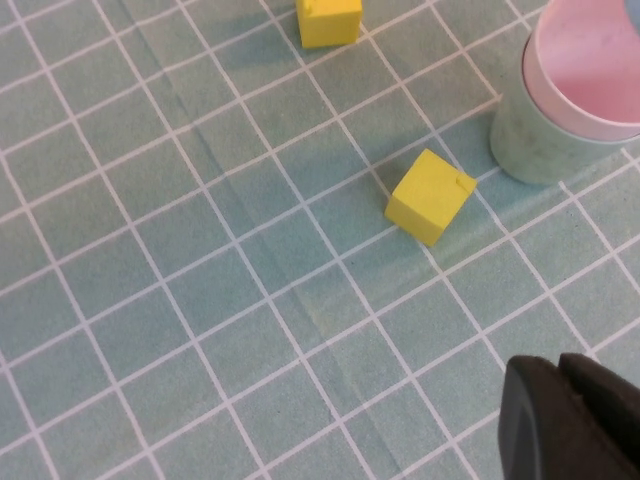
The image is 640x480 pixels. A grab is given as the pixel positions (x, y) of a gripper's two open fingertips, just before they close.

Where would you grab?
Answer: [[384, 179], [465, 233]]

